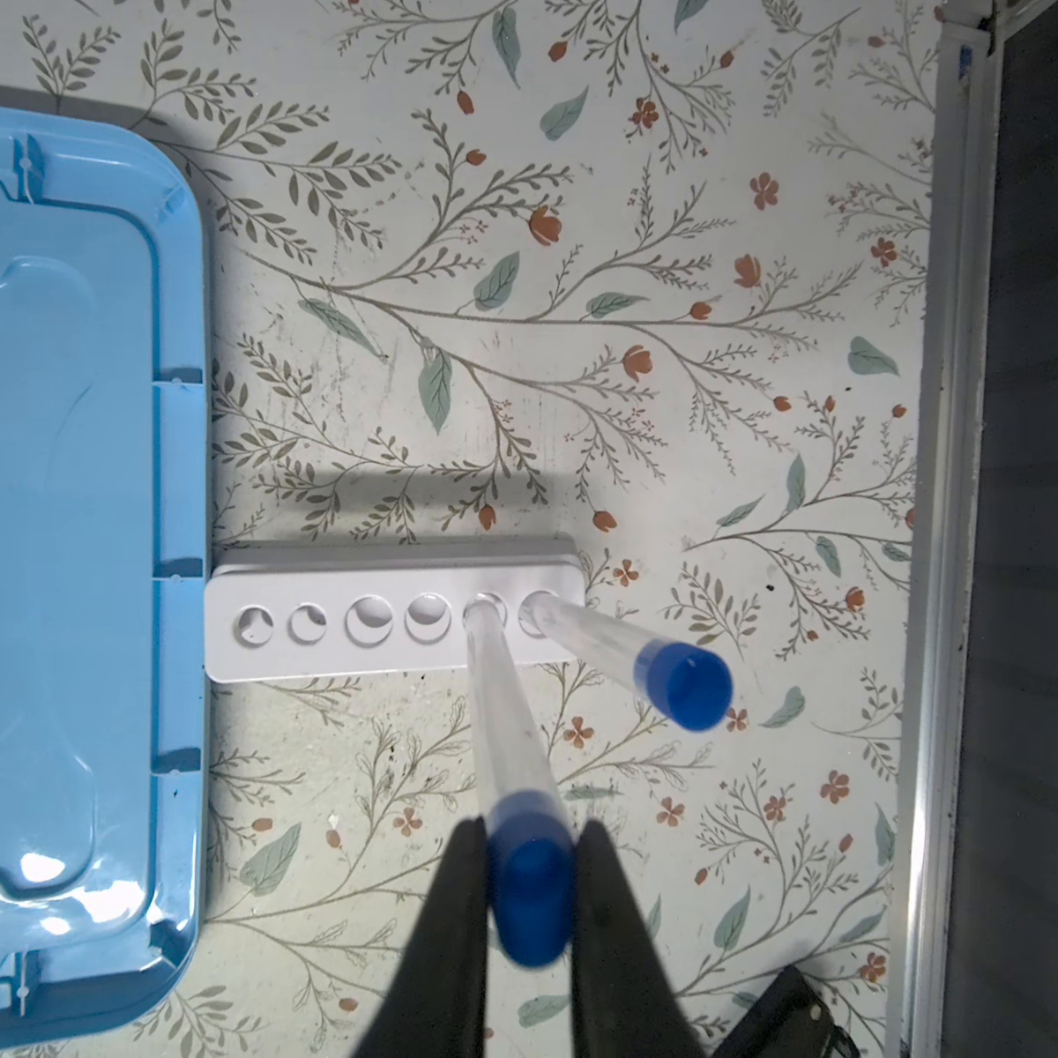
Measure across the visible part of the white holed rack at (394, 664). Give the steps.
Physical size ~ 13.9 cm
Edges: (204, 615), (585, 592)
Size in pixels = sqrt((585 - 204)**2 + (615 - 592)**2) = 382 px
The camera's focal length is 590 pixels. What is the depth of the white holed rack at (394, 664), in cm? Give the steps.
Distance from the camera = focal length * physical size / size in pixels = 590 * 13.9 / 382 = 21.5 cm
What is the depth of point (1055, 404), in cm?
33.7
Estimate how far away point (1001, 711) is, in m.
0.358
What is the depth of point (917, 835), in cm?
35.1
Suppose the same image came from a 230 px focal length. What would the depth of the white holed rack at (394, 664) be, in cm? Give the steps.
Distance from the camera = focal length * physical size / size in pixels = 230 * 13.9 / 382 = 8.4 cm
